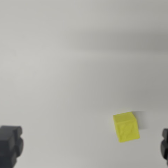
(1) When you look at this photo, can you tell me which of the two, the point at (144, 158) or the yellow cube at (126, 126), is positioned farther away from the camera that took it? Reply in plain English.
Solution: The point at (144, 158).
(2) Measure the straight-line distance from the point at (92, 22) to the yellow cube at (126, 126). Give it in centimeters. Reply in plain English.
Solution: About 27.6 cm, straight-line.
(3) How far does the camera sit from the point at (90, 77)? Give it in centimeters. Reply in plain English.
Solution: About 47.4 cm.
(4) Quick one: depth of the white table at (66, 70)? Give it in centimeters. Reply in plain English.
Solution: Roughly 47.1 cm from the viewpoint.
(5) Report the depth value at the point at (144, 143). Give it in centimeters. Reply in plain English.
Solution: About 50.8 cm from the camera.
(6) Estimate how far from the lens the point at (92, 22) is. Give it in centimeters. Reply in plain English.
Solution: About 44.5 cm.
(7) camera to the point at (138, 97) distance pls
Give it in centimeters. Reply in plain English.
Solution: About 48.1 cm.
